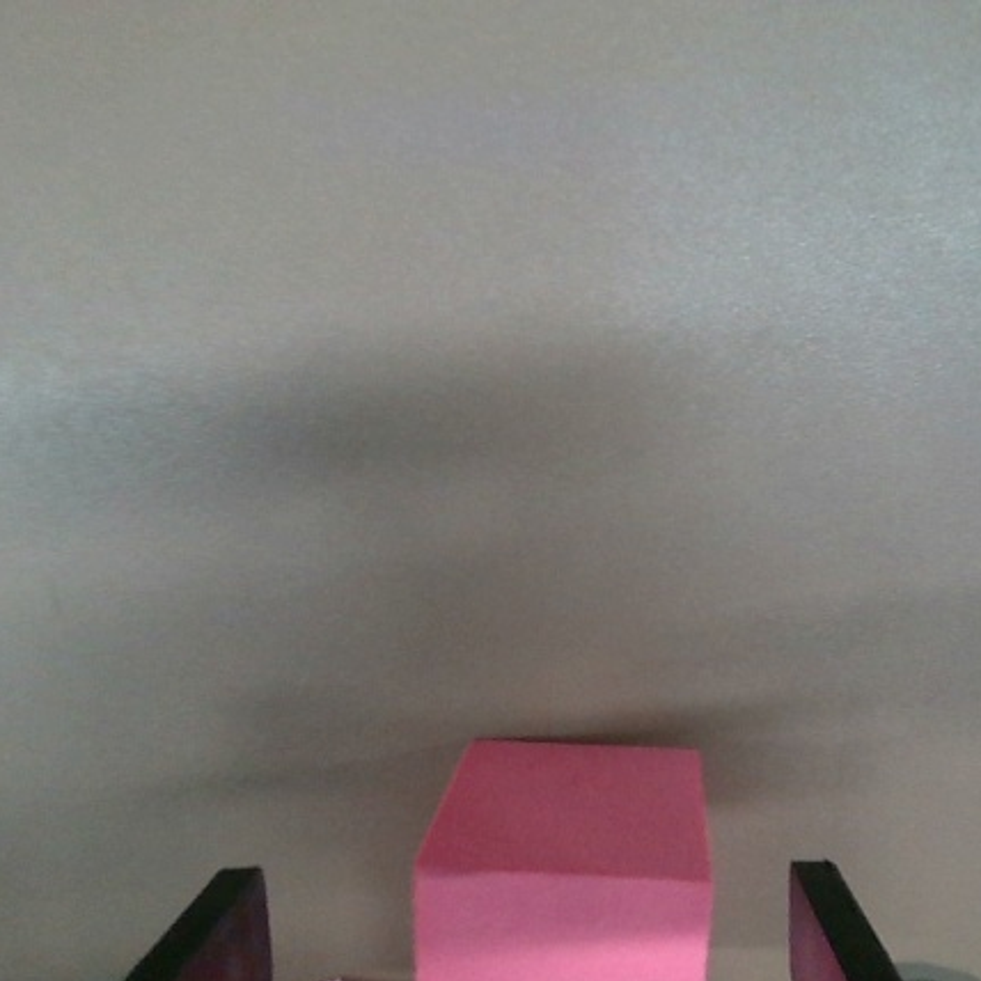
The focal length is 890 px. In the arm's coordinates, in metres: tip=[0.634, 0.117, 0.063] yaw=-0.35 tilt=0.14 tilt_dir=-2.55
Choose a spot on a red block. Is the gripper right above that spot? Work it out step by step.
Red block: at (560, 917)
Spot straight below the gripper: (542, 826)
Error right in the image ≈ 0.004 m
Error up in the image ≈ -0.012 m
Image right, in the arm's axes = (cos(yaw), sin(yaw)) = (cos(-0.35), sin(-0.35)) = (0.939, -0.343)
Image up, in the arm's axes = (-sin(yaw), cos(yaw)) = (0.343, 0.939)
Move = error right × image right + error up × image up = 0.004 × (0.939, -0.343) + (-0.012) × (0.343, 0.939) = (0.000, -0.013) m
New position = tip + move = (0.634, 0.117) + (0.000, -0.013) = (0.634, 0.104) m
Length of the move = √(0.000² + (-0.013)²) = 0.013 m
Lined up (within 0.02 m)? 0.013 < 0.02, so yes
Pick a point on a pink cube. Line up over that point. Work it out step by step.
Pink cube: at (564, 975)
Spot straight below the gripper: (542, 826)
Error right in the image ≈ 0.006 m
Error up in the image ≈ -0.025 m
Image right, in the arm's axes = (cos(yaw), sin(yaw)) = (cos(-0.35), sin(-0.35)) = (0.939, -0.343)
Image up, in the arm's axes = (-sin(yaw), cos(yaw)) = (0.343, 0.939)
Move = error right × image right + error up × image up = 0.006 × (0.939, -0.343) + (-0.025) × (0.343, 0.939) = (-0.003, -0.026) m
New position = tip + move = (0.634, 0.117) + (-0.003, -0.026) = (0.631, 0.091) m
Length of the move = √((-0.003)² + (-0.026)²) = 0.026 m
Lined up before the move (within 0.02 m)? 0.026 ≥ 0.02, so no
